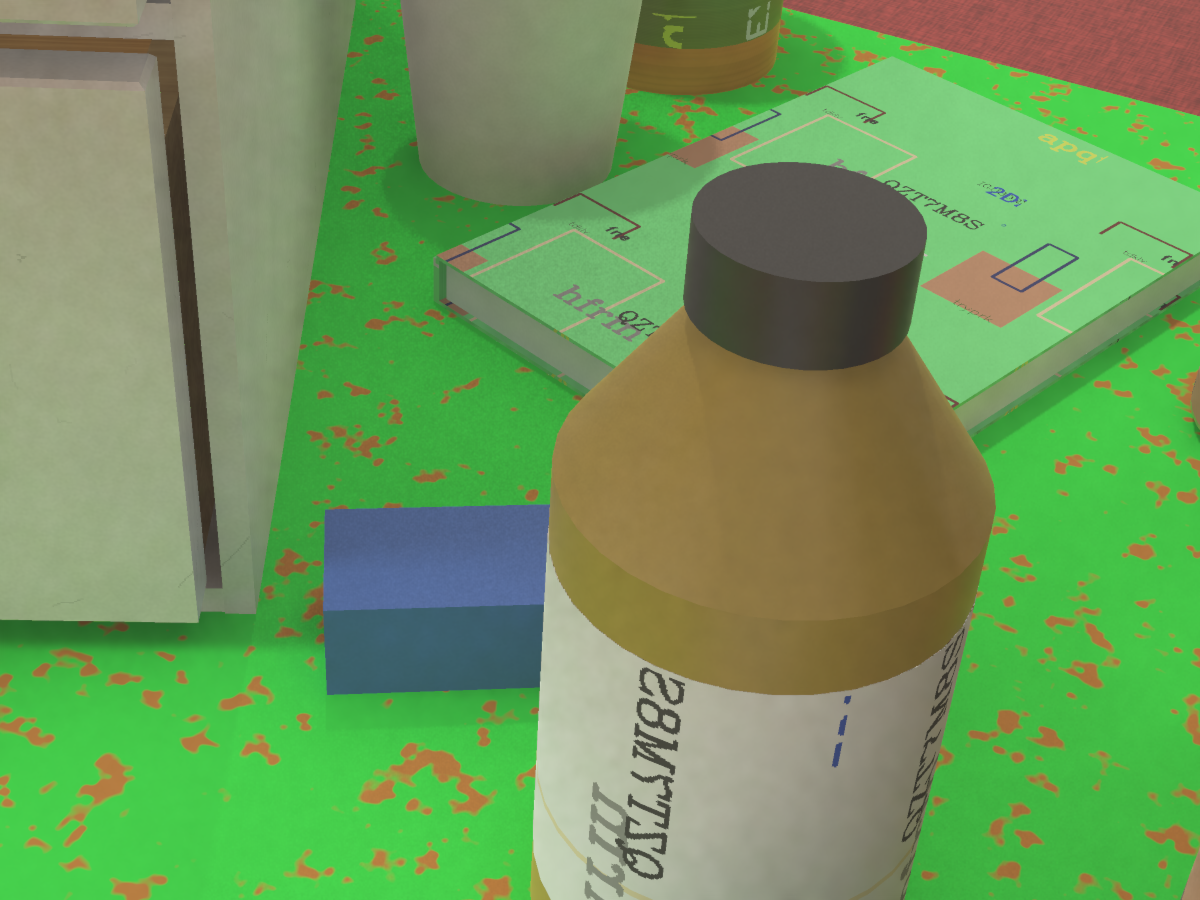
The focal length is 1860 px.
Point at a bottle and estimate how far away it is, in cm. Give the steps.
Pixel: (759, 568)
Opposite edges: (549, 525), (986, 547)
Apparent size = sqrt((986 - 549)^2 + (547 - 525)^2) = 438 px
True size ≈ 5.9 cm
Depth = focal length * true size / apparent size = 1860 * 5.9 / 438 = 25.1 cm
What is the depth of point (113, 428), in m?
0.324
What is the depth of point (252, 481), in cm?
35.6
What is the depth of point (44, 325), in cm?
31.1
